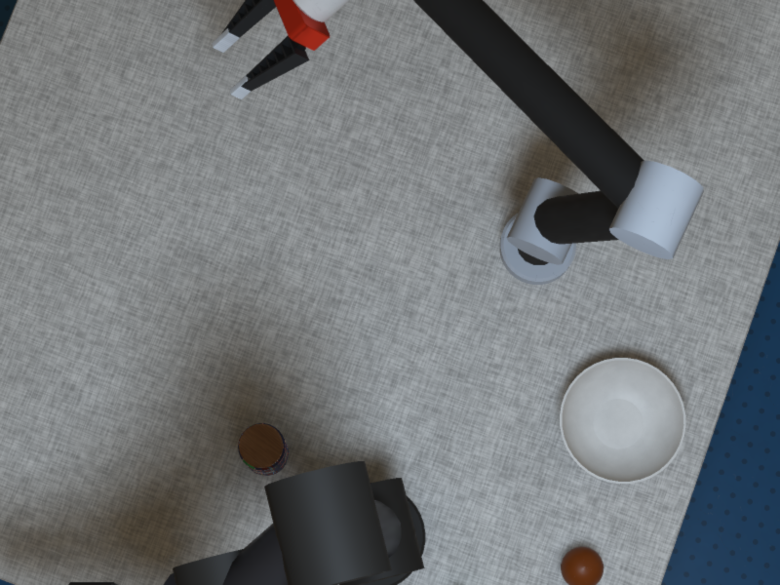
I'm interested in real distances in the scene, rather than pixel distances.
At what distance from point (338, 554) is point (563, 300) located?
2.645 ft

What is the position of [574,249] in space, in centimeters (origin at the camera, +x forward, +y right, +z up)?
(284.2, 24.9, 5.8)

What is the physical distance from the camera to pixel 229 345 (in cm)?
285.3

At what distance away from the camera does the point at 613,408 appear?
2839mm

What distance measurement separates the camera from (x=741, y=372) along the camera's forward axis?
3592 mm

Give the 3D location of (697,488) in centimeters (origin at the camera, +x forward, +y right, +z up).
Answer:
(356.2, 51.9, -33.2)

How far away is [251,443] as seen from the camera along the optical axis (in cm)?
269.7

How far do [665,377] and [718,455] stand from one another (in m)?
0.815

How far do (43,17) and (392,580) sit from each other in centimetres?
91.3

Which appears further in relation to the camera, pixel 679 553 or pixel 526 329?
pixel 679 553

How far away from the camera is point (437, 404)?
9.328ft

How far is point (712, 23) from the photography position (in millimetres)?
2924

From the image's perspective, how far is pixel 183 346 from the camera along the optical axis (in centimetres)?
285.3

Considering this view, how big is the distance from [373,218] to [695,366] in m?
0.480

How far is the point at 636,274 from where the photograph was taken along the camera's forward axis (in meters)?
2.871

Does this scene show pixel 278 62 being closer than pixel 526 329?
Yes

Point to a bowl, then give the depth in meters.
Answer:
(622, 420), 2.837 meters

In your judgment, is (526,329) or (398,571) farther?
(526,329)
